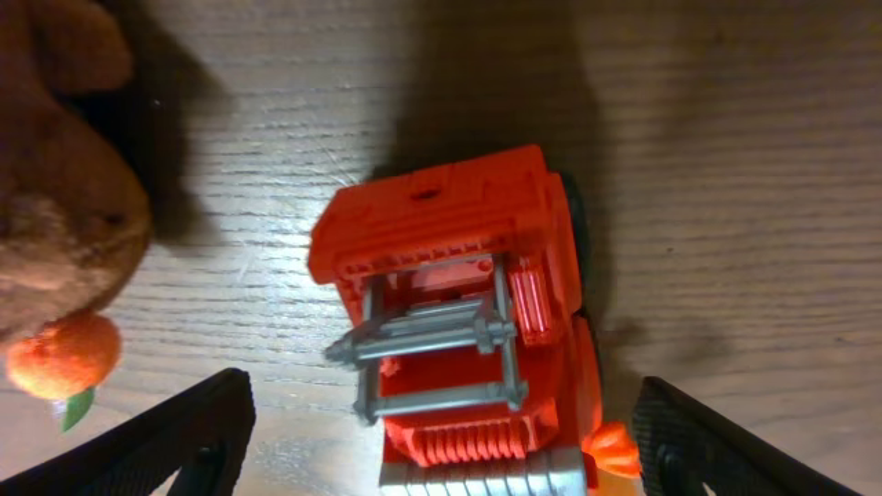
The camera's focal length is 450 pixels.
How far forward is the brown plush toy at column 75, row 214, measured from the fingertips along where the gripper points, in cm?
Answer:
2.2
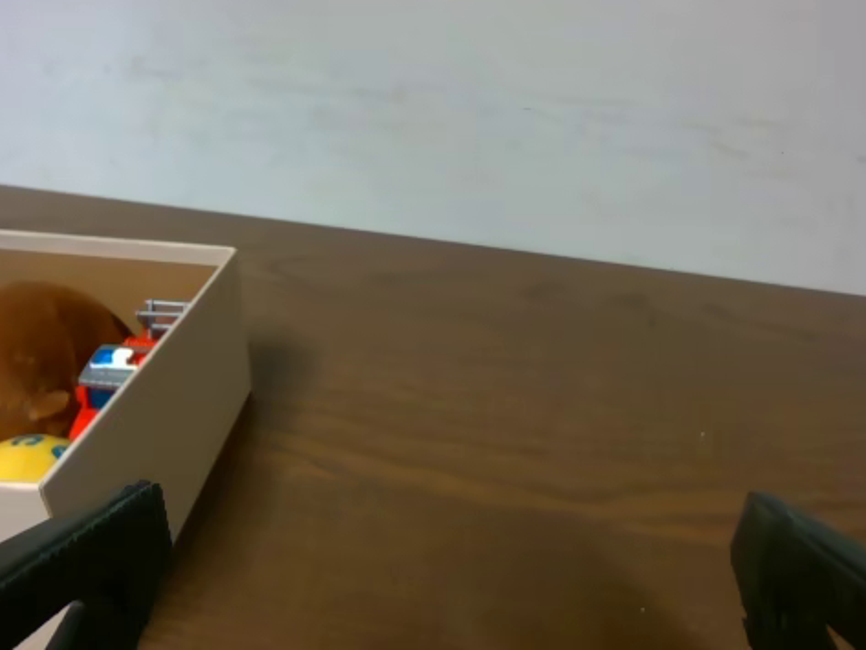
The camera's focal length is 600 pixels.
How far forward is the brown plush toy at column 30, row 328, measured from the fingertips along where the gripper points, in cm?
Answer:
18.7
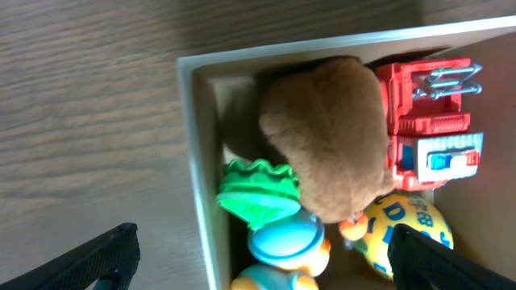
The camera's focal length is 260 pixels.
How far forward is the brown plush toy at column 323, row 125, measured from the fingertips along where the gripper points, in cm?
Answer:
6.4
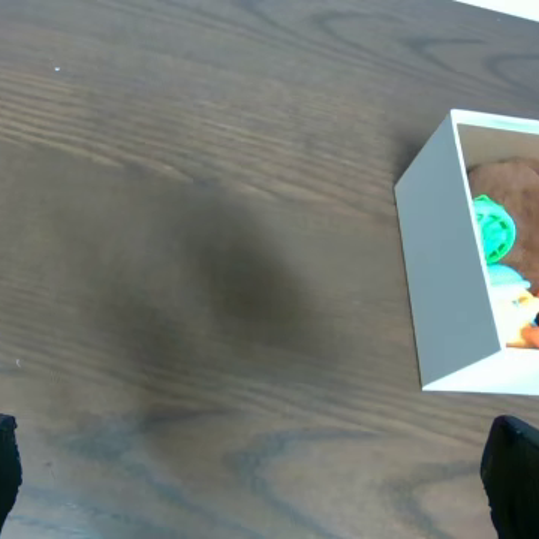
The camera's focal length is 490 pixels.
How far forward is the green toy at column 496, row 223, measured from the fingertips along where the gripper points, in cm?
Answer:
25.5
